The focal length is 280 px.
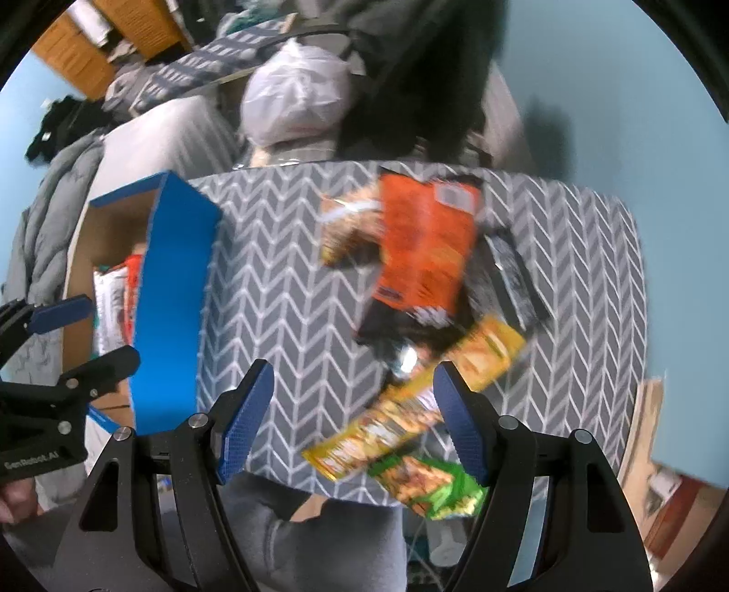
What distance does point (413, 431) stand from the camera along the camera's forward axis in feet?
0.67

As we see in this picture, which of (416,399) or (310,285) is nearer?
(416,399)

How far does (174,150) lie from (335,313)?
38.06 inches

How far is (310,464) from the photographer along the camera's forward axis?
0.830 ft

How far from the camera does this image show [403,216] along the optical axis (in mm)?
211

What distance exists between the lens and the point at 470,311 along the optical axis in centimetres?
23.1

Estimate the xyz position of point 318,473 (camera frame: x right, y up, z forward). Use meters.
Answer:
(-0.038, -0.188, 0.250)

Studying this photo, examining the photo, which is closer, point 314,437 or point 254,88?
point 314,437

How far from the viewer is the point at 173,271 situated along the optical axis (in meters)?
0.25

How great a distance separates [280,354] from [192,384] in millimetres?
123

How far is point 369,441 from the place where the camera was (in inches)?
8.42

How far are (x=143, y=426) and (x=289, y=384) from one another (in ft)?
0.53

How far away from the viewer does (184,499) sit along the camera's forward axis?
44 mm

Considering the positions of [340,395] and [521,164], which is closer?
[340,395]

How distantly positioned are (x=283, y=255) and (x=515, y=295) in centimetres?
24.0

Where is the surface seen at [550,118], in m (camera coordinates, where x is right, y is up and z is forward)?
(0.424, 0.382, 0.399)

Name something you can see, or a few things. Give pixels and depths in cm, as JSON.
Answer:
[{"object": "yellow snack packet", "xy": [409, 404], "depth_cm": 20.3}, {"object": "orange bag", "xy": [424, 245], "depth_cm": 19.3}, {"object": "green packet", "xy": [427, 485], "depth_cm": 19.2}]

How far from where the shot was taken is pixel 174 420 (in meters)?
0.24
